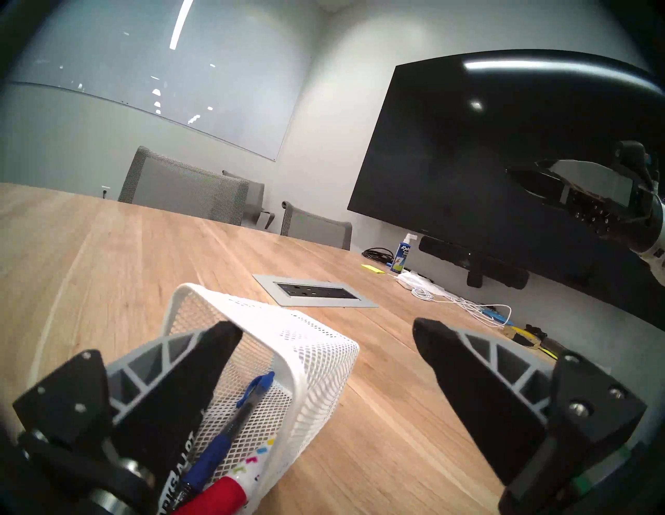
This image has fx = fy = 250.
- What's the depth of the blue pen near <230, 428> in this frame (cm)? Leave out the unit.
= 13.8
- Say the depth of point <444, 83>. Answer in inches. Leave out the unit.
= 45.6
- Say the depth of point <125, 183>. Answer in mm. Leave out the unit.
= 811
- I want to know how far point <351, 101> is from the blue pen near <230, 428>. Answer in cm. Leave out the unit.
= 217.7
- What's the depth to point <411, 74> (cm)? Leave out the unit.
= 132.0
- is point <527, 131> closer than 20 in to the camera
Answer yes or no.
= No
